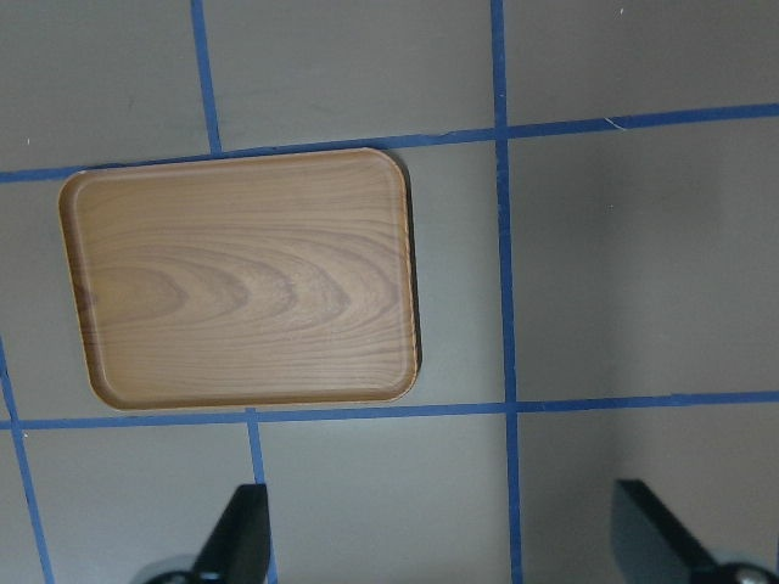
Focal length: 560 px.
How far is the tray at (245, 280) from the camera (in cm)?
52.3
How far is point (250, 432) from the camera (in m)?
0.542
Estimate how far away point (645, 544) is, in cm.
12.6
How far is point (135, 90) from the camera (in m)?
0.485
